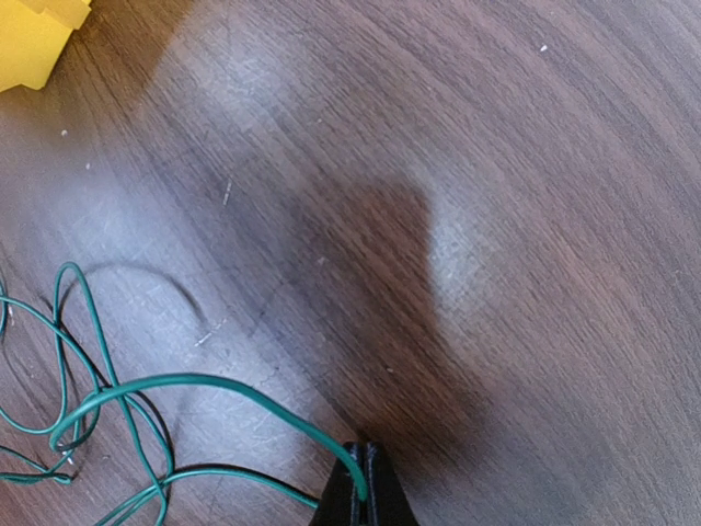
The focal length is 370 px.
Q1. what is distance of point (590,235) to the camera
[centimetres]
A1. 8.9 centimetres

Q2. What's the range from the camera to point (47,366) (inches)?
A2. 4.1 inches

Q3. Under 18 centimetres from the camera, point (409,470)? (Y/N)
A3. Y

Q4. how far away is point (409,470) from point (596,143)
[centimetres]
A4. 10.8 centimetres

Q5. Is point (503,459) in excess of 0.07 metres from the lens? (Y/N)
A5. Y

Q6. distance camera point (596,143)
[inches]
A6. 3.5 inches

